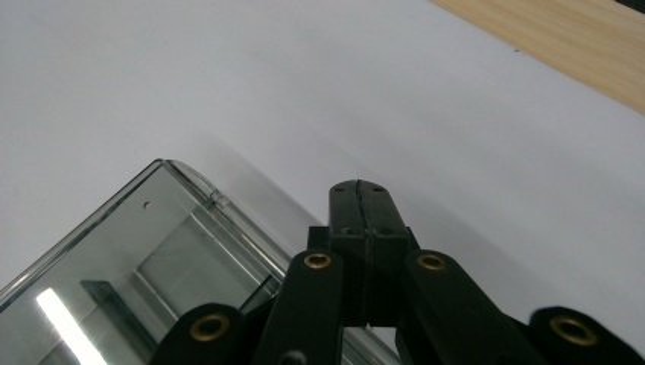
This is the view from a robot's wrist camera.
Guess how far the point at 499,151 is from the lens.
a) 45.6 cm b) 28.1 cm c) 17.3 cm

c) 17.3 cm

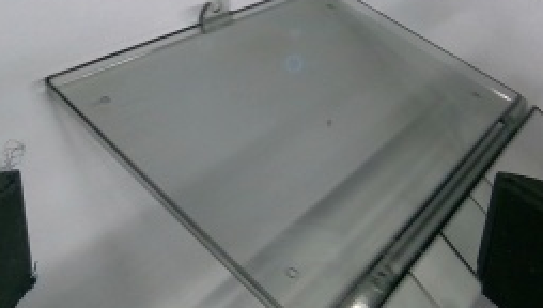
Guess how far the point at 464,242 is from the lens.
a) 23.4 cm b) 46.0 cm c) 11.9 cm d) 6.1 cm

a) 23.4 cm

